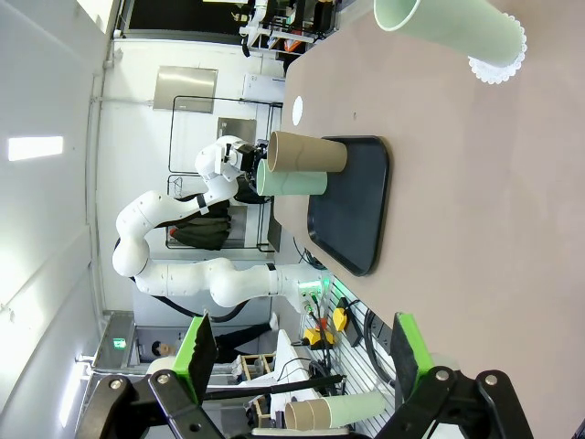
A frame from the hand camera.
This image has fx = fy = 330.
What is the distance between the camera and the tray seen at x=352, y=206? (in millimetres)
Maybe 668 millimetres.
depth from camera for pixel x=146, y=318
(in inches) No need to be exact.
It's about 166 inches away.
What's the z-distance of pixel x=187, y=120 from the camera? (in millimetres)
That's 4033 millimetres.
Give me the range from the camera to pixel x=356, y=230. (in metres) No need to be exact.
It's about 0.65 metres away.
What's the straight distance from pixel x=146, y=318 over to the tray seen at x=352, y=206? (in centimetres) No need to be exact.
~436 centimetres
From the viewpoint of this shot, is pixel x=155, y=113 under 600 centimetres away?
yes
